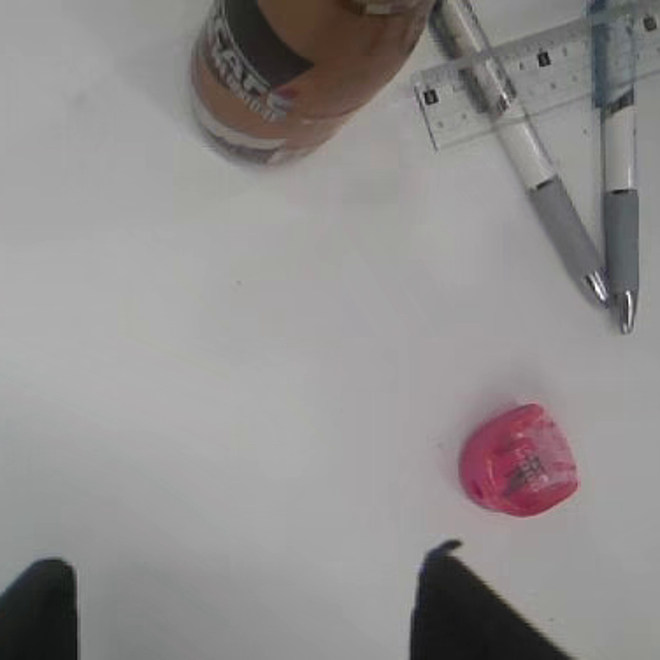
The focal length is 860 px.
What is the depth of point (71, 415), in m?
0.304
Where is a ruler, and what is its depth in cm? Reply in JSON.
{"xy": [548, 62], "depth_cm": 33.7}
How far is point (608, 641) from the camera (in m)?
0.351
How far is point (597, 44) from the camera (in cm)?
34.3
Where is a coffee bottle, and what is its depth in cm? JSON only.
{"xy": [283, 69], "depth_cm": 23.9}
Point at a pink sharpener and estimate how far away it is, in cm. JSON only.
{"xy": [516, 460], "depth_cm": 32.4}
